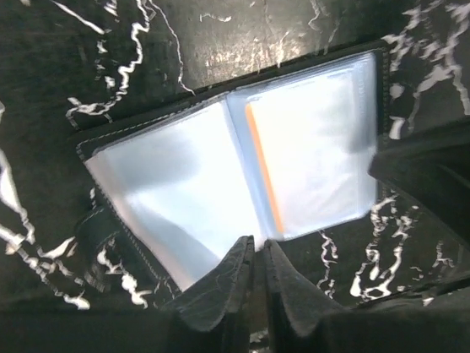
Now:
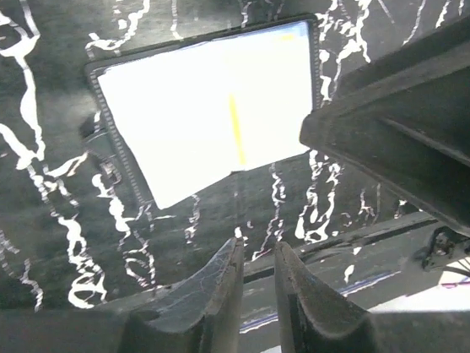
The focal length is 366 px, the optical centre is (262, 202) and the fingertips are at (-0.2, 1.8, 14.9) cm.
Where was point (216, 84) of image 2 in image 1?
[242, 146]
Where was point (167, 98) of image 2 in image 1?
[177, 168]
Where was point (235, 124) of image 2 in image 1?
[270, 189]
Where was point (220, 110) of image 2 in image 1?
[249, 175]
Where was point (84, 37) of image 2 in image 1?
[62, 103]
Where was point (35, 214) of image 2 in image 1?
[37, 294]
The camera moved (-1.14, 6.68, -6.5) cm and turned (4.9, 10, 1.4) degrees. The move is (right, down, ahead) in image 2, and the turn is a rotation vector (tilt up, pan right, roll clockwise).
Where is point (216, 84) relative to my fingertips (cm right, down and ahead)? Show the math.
In image 1: (242, 146)
Lens distortion: small
With the camera's turn undone = (242, 146) rotated by (-4.9, -10, -1.4) degrees = (176, 178)
Parallax in y = 178 - 84 = 94 px
Pixels from centre = 178 - 202 = -24 px
Depth = (focal length · move down - pixels from centre · move ahead) / parallax = (366 · 6.68 - (-24) · (-6.5)) / 94 = (2444.88 - 156) / 94 = 2288.88 / 94 = 24.3 cm
Right of the camera = (x - centre x) · depth / focal length = (216 - 262) · 24.3 / 366 = -3.1 cm
Down from the camera = (y - centre y) · depth / focal length = (84 - 202) · 24.3 / 366 = -7.8 cm
From the fingertips = (right, down, depth) - fingertips = (-3.1, -7.8, 24.3) - (-0.2, 1.8, 14.9) = (-2.9, -9.6, 9.4) cm
Between the fingers? no
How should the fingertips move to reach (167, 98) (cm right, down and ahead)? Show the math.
In image 1: (177, 168)
Lens distortion: small
With the camera's turn undone = (177, 168) rotated by (-4.9, -10, -1.4) degrees = (106, 201)
Parallax in y = 201 - 98 = 103 px
Pixels from centre = 201 - 202 = -1 px
Depth = (focal length · move down - pixels from centre · move ahead) / parallax = (366 · 6.68 - (-1) · (-6.5)) / 103 = (2444.88 - 6.5) / 103 = 2438.38 / 103 = 23.7 cm
Right of the camera = (x - centre x) · depth / focal length = (167 - 262) · 23.7 / 366 = -6.2 cm
Down from the camera = (y - centre y) · depth / focal length = (98 - 202) · 23.7 / 366 = -6.7 cm
From the fingertips = (right, down, depth) - fingertips = (-6.2, -6.7, 23.7) - (-0.2, 1.8, 14.9) = (-6.0, -8.5, 8.8) cm
Between the fingers? no
